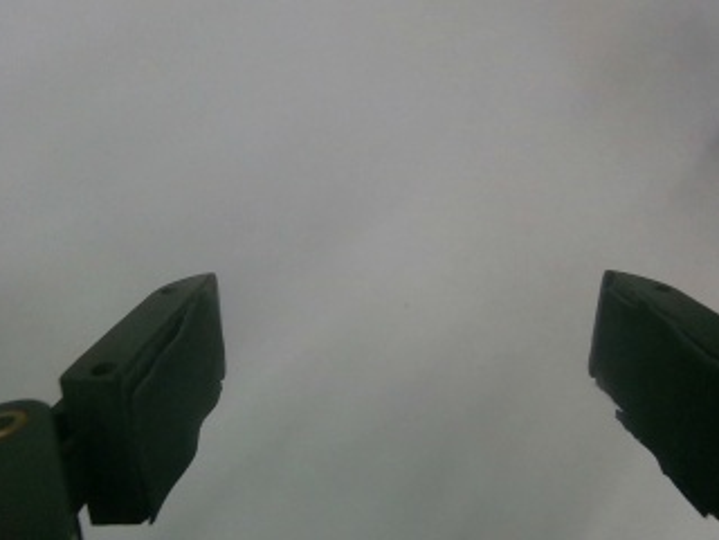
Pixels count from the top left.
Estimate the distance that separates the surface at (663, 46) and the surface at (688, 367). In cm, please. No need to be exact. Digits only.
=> 29
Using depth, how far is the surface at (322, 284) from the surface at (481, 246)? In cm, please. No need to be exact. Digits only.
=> 8
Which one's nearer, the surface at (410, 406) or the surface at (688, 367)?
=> surface at (688, 367)
